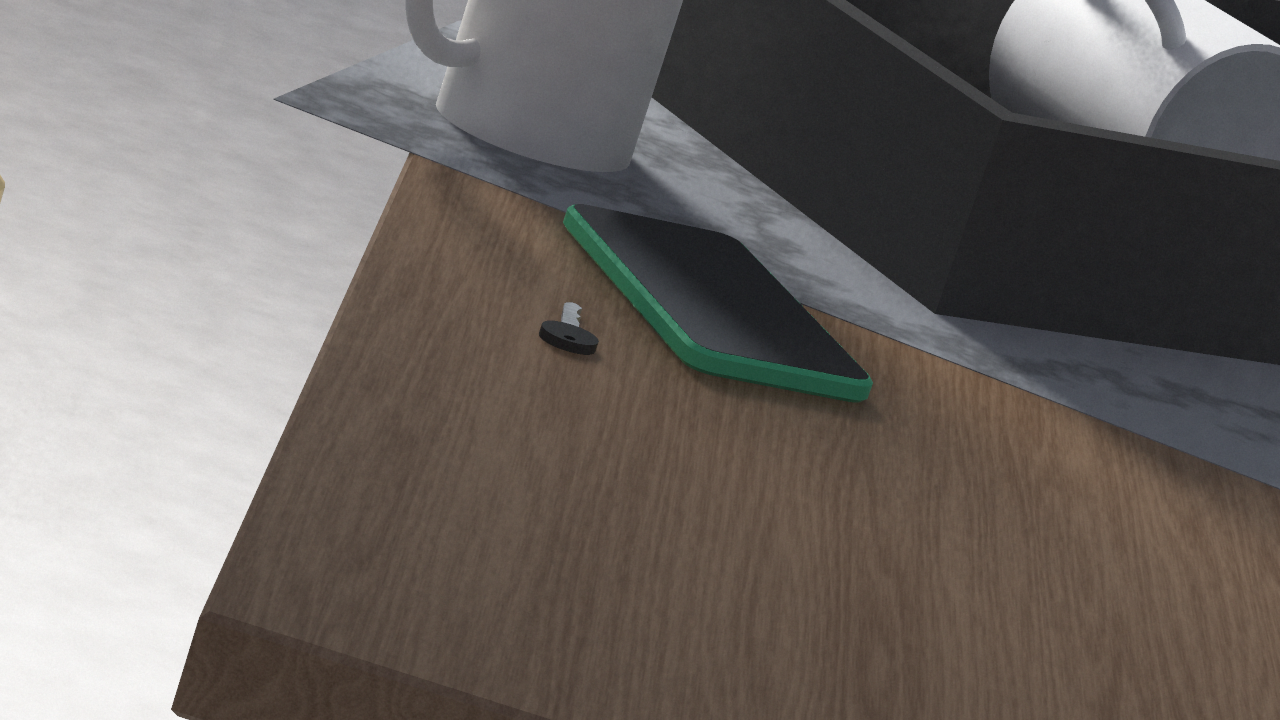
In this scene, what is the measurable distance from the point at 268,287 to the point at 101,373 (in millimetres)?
417

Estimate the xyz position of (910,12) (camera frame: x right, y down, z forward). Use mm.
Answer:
(115, -148, 1914)

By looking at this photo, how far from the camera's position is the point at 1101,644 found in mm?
1321

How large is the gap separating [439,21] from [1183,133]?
379.2 cm

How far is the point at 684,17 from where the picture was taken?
69.95 inches

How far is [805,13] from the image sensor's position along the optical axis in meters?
1.71

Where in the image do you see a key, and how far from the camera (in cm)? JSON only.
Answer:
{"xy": [569, 332], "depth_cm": 143.9}

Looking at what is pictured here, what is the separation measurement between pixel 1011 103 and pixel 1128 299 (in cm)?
23.2

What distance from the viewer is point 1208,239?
1658 millimetres

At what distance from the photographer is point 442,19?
18.549ft

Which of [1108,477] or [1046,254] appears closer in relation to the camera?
[1108,477]

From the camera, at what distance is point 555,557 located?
124.5cm

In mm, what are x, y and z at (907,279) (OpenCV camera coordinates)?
(97, -29, 1630)

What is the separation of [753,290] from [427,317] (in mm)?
157

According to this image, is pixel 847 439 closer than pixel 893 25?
Yes

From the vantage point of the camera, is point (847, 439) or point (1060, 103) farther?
point (1060, 103)

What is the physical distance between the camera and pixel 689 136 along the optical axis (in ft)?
5.74

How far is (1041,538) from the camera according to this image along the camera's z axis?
1.40 metres
